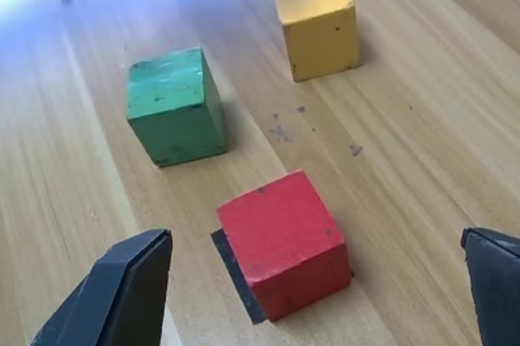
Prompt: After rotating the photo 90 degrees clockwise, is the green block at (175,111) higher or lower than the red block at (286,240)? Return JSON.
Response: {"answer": "higher"}

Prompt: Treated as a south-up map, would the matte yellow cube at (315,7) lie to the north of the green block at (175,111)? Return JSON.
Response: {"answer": "no"}

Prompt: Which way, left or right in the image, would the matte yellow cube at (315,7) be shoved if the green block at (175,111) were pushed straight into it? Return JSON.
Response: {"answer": "right"}

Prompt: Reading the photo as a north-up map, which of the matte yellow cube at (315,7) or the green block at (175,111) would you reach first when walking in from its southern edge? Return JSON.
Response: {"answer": "the green block"}

